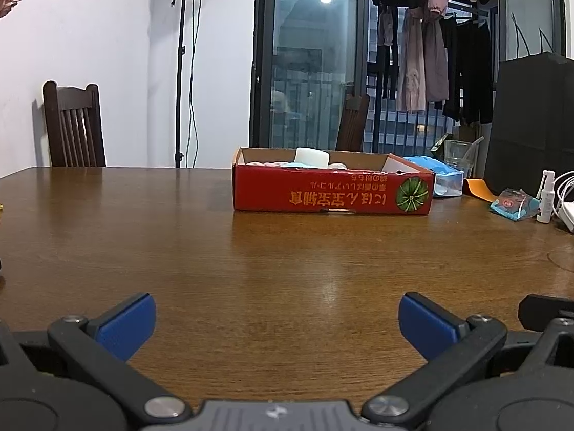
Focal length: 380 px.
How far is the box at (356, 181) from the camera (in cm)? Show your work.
Real size ~ 32.3 cm
Opposite edges: (232, 178), (434, 184)
Size in the image = sqrt((434 - 232)**2 + (184 - 178)**2) = 202 px
Depth = focal length * real size / size in the image = 380 * 32.3 / 202 = 60.8 cm
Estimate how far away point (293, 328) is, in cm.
29.0
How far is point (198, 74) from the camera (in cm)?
203.3
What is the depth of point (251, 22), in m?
2.001
